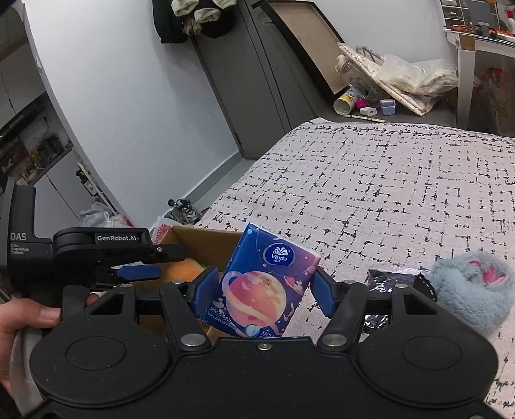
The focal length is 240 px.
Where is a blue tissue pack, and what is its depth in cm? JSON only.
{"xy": [263, 284], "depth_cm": 12.0}
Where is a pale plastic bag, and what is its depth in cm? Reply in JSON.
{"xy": [433, 77], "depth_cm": 48.9}
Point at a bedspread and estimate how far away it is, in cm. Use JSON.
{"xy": [388, 197], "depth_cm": 34.2}
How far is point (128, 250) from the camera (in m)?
0.16
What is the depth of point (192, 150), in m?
1.45
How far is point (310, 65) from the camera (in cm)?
66.3
